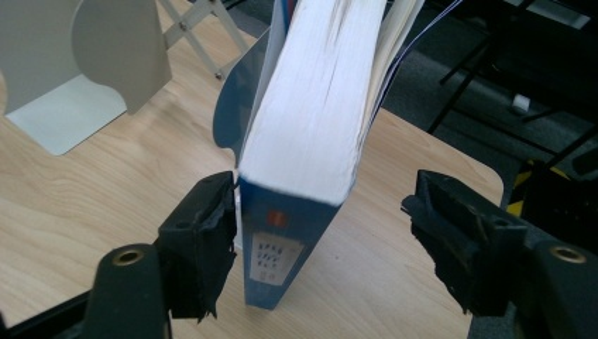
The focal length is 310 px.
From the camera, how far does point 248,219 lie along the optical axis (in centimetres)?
8.5

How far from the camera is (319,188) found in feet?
0.271

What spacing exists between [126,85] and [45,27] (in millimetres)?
113

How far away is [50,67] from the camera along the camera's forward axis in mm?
347

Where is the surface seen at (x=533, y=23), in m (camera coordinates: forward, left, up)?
(1.091, -0.844, 0.523)

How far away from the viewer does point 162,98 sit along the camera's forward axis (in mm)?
385

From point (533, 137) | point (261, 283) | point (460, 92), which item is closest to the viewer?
point (261, 283)

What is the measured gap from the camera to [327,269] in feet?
1.017

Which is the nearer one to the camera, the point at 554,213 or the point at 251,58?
the point at 251,58

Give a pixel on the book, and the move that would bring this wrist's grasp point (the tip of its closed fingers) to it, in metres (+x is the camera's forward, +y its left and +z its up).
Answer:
[310, 163], offset (-0.027, 0.005, 0.008)

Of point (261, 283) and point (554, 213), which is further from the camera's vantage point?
point (554, 213)

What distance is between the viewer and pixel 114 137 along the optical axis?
1.136 ft

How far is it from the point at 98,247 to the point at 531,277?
1.081ft

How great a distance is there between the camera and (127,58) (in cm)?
29.5

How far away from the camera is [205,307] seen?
0.233ft

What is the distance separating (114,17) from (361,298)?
340 millimetres

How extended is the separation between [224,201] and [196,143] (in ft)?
0.960

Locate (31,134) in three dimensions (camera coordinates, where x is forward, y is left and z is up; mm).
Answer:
(331, 291, 38)
